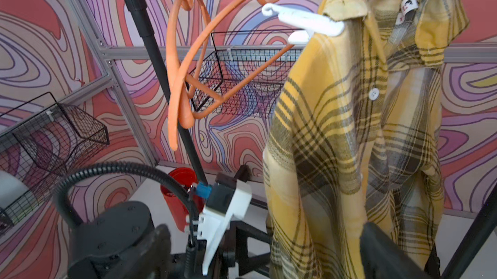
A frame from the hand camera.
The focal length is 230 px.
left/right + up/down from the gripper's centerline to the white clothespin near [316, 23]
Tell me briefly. 3.7 centimetres to the right and 6.2 centimetres up.
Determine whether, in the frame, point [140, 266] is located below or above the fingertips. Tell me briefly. In the frame, point [140, 266] is below the fingertips.
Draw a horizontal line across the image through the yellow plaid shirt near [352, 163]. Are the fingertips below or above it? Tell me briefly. In the image, the fingertips are below the yellow plaid shirt near [352, 163].
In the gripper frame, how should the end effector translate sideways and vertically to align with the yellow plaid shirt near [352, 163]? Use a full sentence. Move the gripper 7.4 centimetres to the right and 4.6 centimetres down.
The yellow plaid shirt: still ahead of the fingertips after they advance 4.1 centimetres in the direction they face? Yes.
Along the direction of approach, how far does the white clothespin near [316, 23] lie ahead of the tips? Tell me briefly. 12.8 centimetres along the approach axis.
